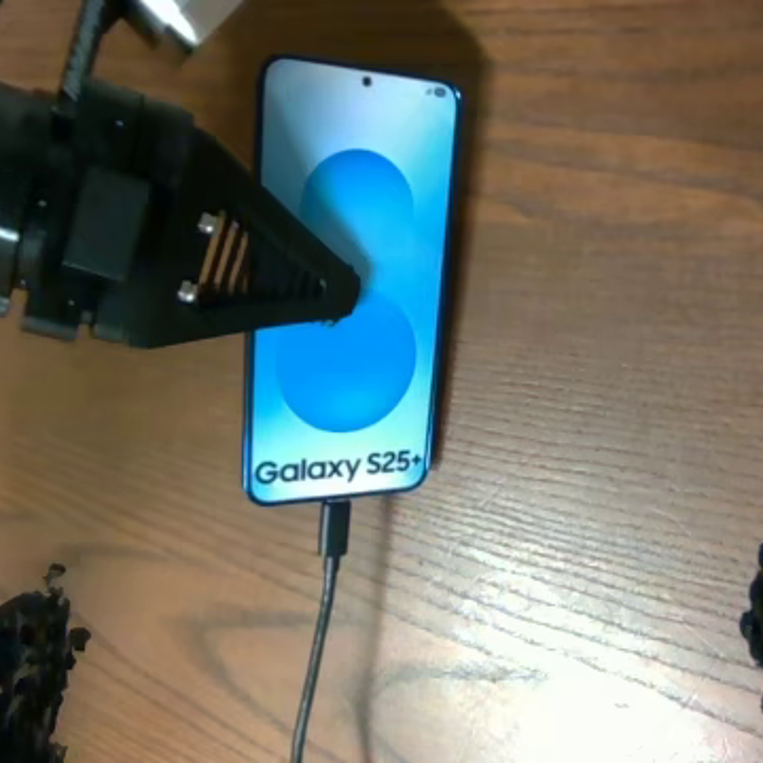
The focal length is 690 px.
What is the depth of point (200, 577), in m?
0.35
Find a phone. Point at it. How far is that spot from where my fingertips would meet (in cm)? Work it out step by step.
Where the fingertips would meet: at (377, 631), depth ≈ 9.5 cm
Phone: at (355, 162), depth ≈ 24.9 cm
Forward = object depth - fingertip depth = 24.9 - 9.5 = 15.4 cm
Right of the fingertips ≈ -0.9 cm
Down from the fingertips ≈ -11.3 cm
Total distance = √(forward² + right² + down²) = √(15.4² + (-0.9)² + (-11.3)²) = 19.1 cm
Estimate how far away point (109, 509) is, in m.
0.38
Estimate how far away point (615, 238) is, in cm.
25.0
